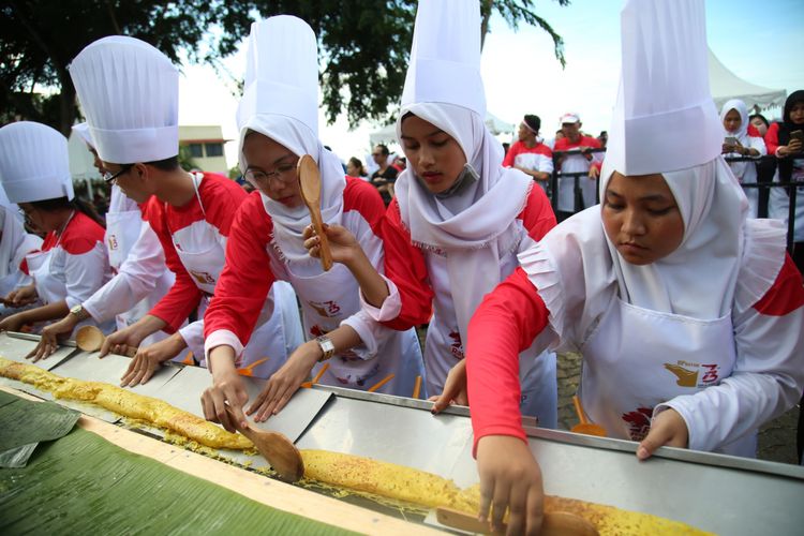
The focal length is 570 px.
Q: What depth would a depth sensor at the camera report for the eyeglasses seen at (x=266, y=177)?
1. 8 ft
2. 13 ft
3. 5 ft
A: 3
Q: What's the distance from my viewpoint to the wooden spoon seen at (x=314, y=203)?
1. 2 ft
2. 1 ft
3. 4 ft
4. 8 ft
A: 3
